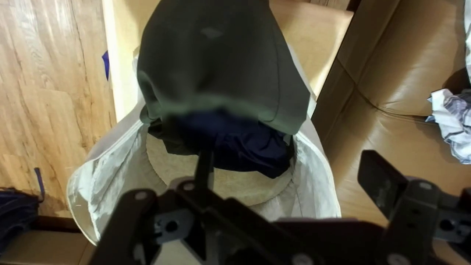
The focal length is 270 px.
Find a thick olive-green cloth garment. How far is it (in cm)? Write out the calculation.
Position in the image: (224, 66)
Edges: (139, 56), (296, 69)
Size in the image = sqrt((296 - 139)^2 + (69 - 56)^2) = 158 px
True size: about 14.4 cm
Distance from the camera = focal length * true size / size in the image = 270 * 14.4 / 158 = 24.6 cm
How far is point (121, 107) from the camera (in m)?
0.67
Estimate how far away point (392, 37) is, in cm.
67.3
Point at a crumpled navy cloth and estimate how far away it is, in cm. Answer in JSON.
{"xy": [254, 150], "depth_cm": 59.4}
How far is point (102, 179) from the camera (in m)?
0.30
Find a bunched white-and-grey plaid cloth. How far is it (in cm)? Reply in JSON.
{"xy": [457, 122], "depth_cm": 63.1}
